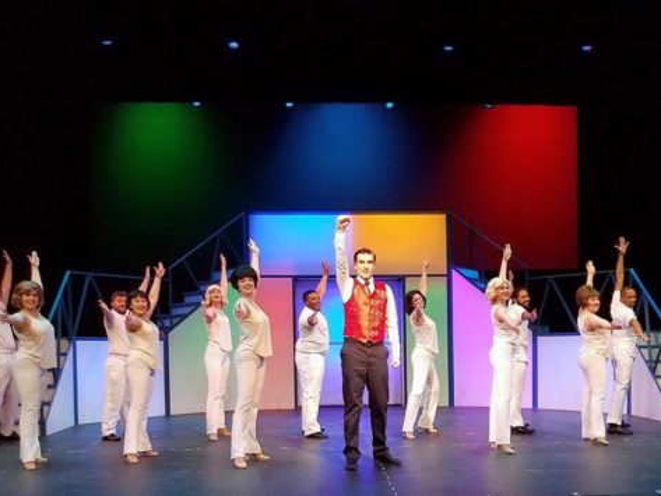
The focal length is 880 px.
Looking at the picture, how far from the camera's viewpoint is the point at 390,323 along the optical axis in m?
7.08

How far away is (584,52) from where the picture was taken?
1111 cm

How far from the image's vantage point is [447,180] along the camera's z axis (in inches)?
549

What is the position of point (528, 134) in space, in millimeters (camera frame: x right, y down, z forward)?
(3224, -1840, 14140)

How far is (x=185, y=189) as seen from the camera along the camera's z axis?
1381 cm

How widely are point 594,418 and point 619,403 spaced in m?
0.84

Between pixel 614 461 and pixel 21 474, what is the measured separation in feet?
14.5

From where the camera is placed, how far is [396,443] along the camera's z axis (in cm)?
776

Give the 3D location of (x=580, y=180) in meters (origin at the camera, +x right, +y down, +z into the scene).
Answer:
(3.98, -1.07, 13.81)

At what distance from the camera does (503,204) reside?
45.9 feet

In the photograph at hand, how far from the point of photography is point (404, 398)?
11.4 meters

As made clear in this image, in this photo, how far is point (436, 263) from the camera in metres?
11.6

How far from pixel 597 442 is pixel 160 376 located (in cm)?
544

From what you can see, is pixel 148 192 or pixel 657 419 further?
pixel 148 192

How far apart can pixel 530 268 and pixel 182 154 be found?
18.9ft

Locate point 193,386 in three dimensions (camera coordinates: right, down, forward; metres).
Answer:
(-1.71, 1.73, 11.00)

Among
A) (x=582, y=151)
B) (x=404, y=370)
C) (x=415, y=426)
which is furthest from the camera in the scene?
(x=582, y=151)

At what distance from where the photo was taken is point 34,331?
22.4 feet

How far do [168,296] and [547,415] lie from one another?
5332mm

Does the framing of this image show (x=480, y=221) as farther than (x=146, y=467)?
Yes

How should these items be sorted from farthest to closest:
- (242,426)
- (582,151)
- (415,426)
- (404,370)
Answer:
(582,151), (404,370), (415,426), (242,426)

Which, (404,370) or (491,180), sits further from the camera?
(491,180)

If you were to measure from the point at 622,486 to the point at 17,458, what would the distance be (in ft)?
15.5
